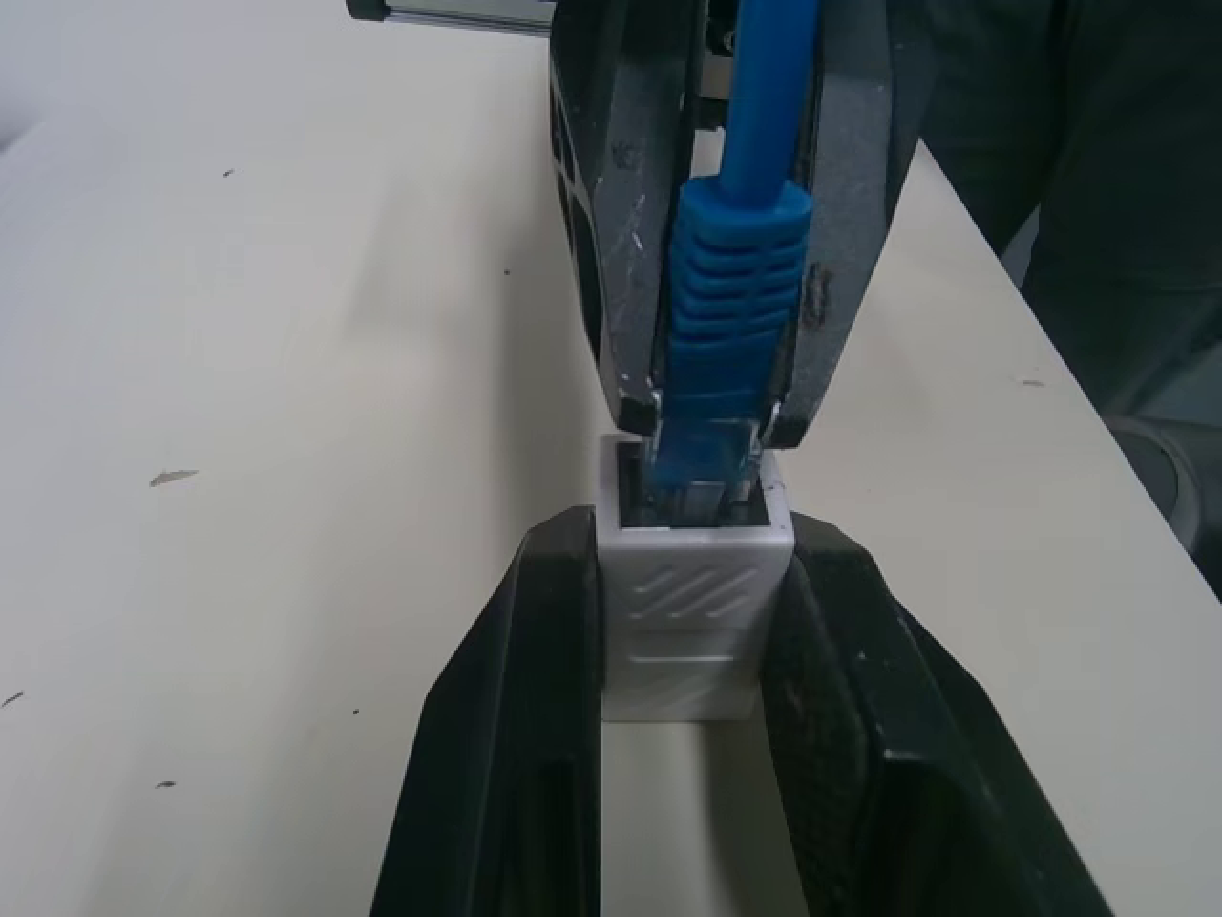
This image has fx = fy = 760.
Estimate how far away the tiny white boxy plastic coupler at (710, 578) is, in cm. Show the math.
Real size: about 1.9 cm
Endpoints: (602, 578), (781, 578)
Size in pixels = 781 - 602 = 179 px
Depth = focal length * real size / size in pixels = 760 * 1.9 / 179 = 8.1 cm
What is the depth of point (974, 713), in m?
0.062
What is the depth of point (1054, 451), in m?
0.131
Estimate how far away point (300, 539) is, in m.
0.108
